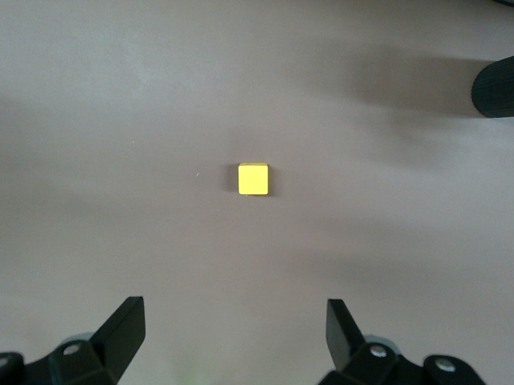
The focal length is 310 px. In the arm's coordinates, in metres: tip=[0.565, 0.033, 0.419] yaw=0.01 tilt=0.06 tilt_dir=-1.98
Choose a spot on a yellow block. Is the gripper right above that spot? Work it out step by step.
Yellow block: pixel (254, 179)
Where the gripper would land: (255, 192)
Offset right in the image ≈ -0.001 m
Offset up in the image ≈ 0.023 m
Image right, in the arm's axes = (cos(yaw), sin(yaw)) = (cos(0.01), sin(0.01)) = (1.000, 0.010)
Image up, in the arm's axes = (-sin(yaw), cos(yaw)) = (-0.010, 1.000)
Move = offset right * image right + offset up * image up = -0.001 * (1.000, 0.010) + 0.023 * (-0.010, 1.000) = (-0.001, 0.023) m
New position = tip + move = (0.565, 0.033) + (-0.001, 0.023) = (0.564, 0.056) m
Length of the move = sqrt((-0.001)^2 + 0.023^2) = 0.023 m
Lined up (within 0.02 m)? 0.023 >= 0.02, so no
